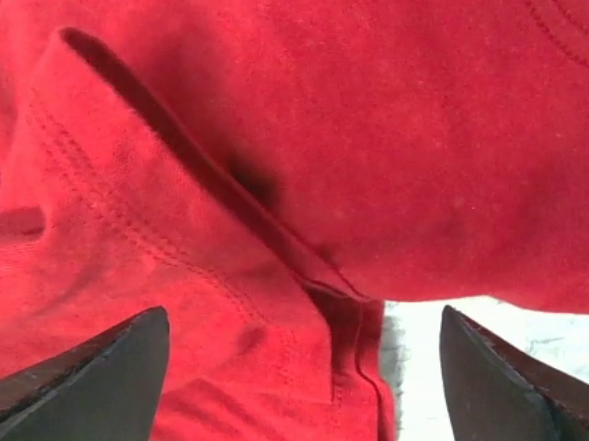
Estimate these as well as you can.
[request] How far is the red cloth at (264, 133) laterally from where the fingertips are? Reply in plain English.
[reply] 1.1 cm left, approximately.
[request] Robot, how far forward along the gripper's axis is the red cloth from your fingertips? Reply in plain English.
[reply] That'd be 4.4 cm.
